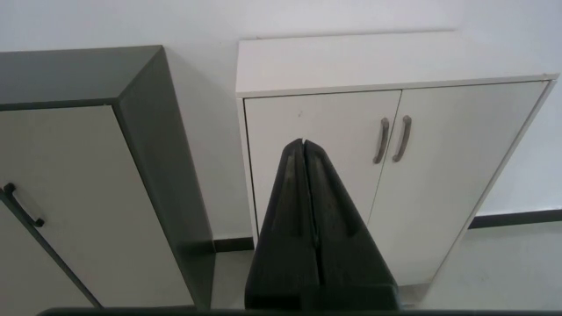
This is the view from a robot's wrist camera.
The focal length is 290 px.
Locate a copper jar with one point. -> no copper jar visible
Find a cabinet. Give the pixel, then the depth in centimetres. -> 385,150, 60.3cm
